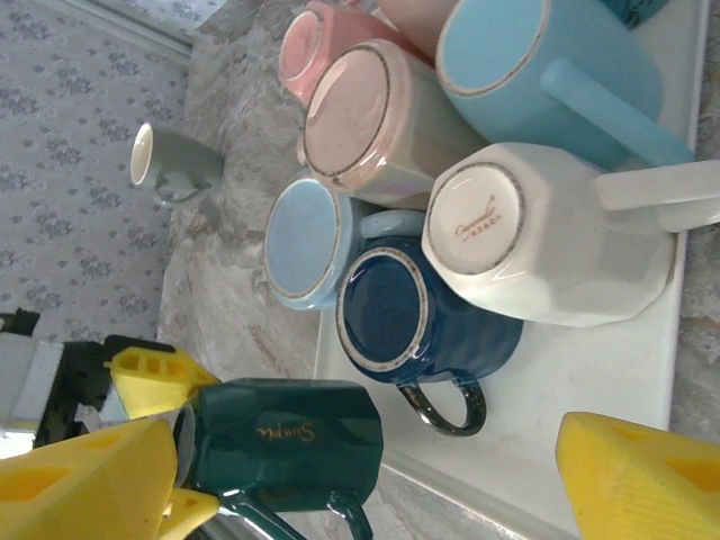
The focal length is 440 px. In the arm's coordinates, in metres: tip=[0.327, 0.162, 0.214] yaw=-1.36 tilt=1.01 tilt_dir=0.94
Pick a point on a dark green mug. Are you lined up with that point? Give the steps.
Dark green mug: at (268, 444)
Spot straight below the gripper: (640, 396)
Gap right in the picture ≈ -0.151 m
Gap up in the picture ≈ -0.022 m
Picture right, in the arm's axes = (cos(yaw), sin(yaw)) = (cos(-1.36), sin(-1.36)) = (0.209, -0.978)
Picture up, in the arm's axes = (-sin(yaw), cos(yaw)) = (0.978, 0.209)
Move = gap right × picture right + gap up × picture up = -0.151 × (0.209, -0.978) + (-0.022) × (0.978, 0.209) = (-0.053, 0.143) m
Target = tip + move = (0.327, 0.162) + (-0.053, 0.143) = (0.274, 0.305) m
Distance to move = √((-0.053)² + 0.143²) = 0.153 m
Lined up (within 0.02 m)? 0.153 ≥ 0.02, so no
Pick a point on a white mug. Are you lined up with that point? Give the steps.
White mug: at (538, 236)
Spot straight below the gripper: (640, 396)
Gap right in the picture ≈ 0.007 m, ignoring height (the point only appears left of the landing spot because of the viewpoint)
Gap up in the picture ≈ 0.061 m
Picture right, in the arm's axes = (cos(yaw), sin(yaw)) = (cos(-1.36), sin(-1.36)) = (0.209, -0.978)
Picture up, in the arm's axes = (-sin(yaw), cos(yaw)) = (0.978, 0.209)
Move = gap right × picture right + gap up × picture up = 0.007 × (0.209, -0.978) + 0.061 × (0.978, 0.209) = (0.061, 0.006) m
Target = tip + move = (0.327, 0.162) + (0.061, 0.006) = (0.388, 0.168) m
Distance to move = √(0.061² + 0.006²) = 0.061 m
Lined up (within 0.02 m)? 0.061 ≥ 0.02, so no
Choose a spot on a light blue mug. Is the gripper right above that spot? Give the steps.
Light blue mug: at (318, 230)
Spot straight below the gripper: (640, 396)
Gap right in the picture ≈ -0.153 m
Gap up in the picture ≈ 0.111 m
Picture right, in the arm's axes = (cos(yaw), sin(yaw)) = (cos(-1.36), sin(-1.36)) = (0.209, -0.978)
Picture up, in the arm's axes = (-sin(yaw), cos(yaw)) = (0.978, 0.209)
Move = gap right × picture right + gap up × picture up = -0.153 × (0.209, -0.978) + 0.111 × (0.978, 0.209) = (0.077, 0.173) m
Target = tip + move = (0.327, 0.162) + (0.077, 0.173) = (0.404, 0.335) m
Distance to move = √(0.077² + 0.173²) = 0.189 m
Lined up (within 0.02 m)? 0.189 ≥ 0.02, so no
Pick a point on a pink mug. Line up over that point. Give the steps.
Pink mug: at (323, 30)
Spot straight below the gripper: (640, 396)
Gap right in the picture ≈ -0.109 m
Gap up in the picture ≈ 0.224 m
Picture right, in the arm's axes = (cos(yaw), sin(yaw)) = (cos(-1.36), sin(-1.36)) = (0.209, -0.978)
Picture up, in the arm's axes = (-sin(yaw), cos(yaw)) = (0.978, 0.209)
Move = gap right × picture right + gap up × picture up = -0.109 × (0.209, -0.978) + 0.224 × (0.978, 0.209) = (0.196, 0.153) m
Target = tip + move = (0.327, 0.162) + (0.196, 0.153) = (0.523, 0.315) m
Distance to move = √(0.196² + 0.153²) = 0.249 m
Lined up already (within 0.02 m)? 0.249 ≥ 0.02, so no
